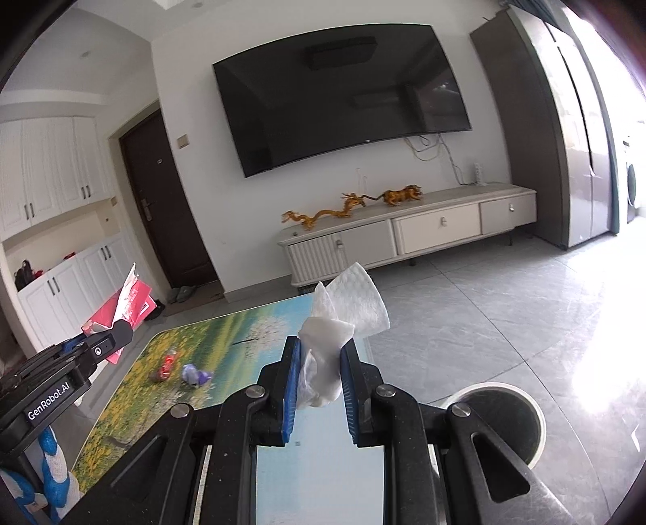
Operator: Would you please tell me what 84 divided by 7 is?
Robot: 12.
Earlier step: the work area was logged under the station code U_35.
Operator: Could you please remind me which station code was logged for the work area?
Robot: U_35.
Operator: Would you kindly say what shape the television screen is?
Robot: Rectangular.
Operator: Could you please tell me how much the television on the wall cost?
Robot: Sorry, the photo can't show that.
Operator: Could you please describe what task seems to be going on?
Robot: The grippers seem to be clearing crumpled wrappers and tissue from the table, probably to throw away.
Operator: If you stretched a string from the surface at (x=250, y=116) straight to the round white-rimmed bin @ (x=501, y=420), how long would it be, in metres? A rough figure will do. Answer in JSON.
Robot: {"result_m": 1.8}
